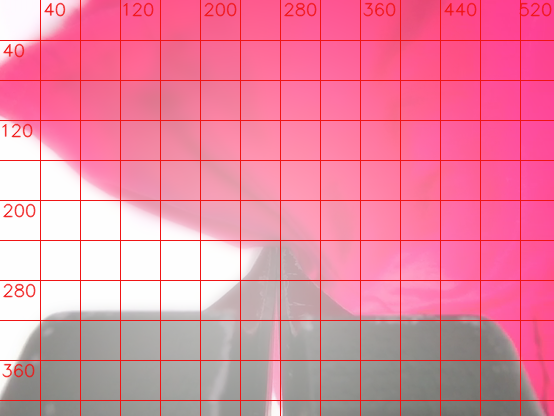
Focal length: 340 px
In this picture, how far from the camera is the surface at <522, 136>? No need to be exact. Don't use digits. Five inches
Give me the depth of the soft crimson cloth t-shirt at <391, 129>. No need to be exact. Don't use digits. Five inches
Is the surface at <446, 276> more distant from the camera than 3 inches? Yes
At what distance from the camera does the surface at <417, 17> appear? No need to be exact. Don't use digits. Five inches
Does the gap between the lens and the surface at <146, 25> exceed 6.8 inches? No
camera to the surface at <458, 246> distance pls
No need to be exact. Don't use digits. Six inches
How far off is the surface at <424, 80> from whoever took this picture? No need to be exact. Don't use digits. Five inches
